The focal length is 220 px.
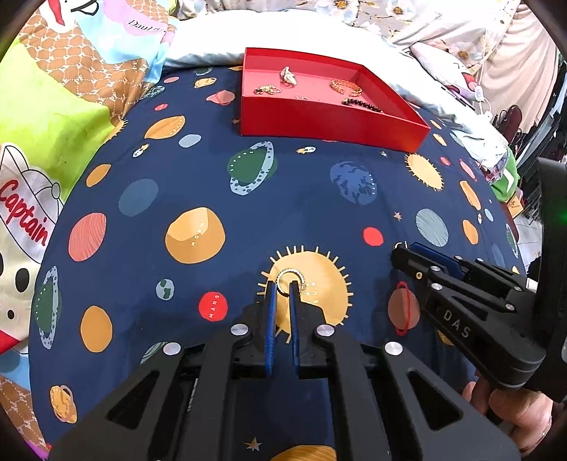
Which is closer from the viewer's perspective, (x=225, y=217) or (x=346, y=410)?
(x=346, y=410)

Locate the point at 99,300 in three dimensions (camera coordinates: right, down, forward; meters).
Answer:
(-0.135, 0.052, 0.113)

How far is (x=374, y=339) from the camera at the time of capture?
135 mm

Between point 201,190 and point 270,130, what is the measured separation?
0.328ft

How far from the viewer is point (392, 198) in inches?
8.17

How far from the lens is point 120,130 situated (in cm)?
21.0

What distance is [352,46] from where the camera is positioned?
52.1 cm

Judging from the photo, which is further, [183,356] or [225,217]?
[225,217]

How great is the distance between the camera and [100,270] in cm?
12.4

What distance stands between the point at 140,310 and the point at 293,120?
8.53 inches

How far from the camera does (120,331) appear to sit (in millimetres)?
107

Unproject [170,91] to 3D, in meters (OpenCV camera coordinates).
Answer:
(-0.183, -0.224, 0.270)

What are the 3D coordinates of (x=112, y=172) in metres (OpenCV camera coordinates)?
(-0.177, -0.060, 0.172)

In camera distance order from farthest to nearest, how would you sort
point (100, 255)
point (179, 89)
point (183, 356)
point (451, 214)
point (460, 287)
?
point (179, 89), point (451, 214), point (100, 255), point (460, 287), point (183, 356)

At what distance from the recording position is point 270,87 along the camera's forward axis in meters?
0.289

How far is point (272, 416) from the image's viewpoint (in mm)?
100

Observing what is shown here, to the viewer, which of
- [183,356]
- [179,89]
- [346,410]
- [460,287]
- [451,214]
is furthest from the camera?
[179,89]

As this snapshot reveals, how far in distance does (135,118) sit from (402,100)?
393 millimetres

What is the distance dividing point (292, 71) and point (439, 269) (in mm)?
408

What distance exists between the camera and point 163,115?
229mm

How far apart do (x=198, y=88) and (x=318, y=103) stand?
0.704ft

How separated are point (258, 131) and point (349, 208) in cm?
12.2

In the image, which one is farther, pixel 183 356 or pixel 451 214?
pixel 451 214
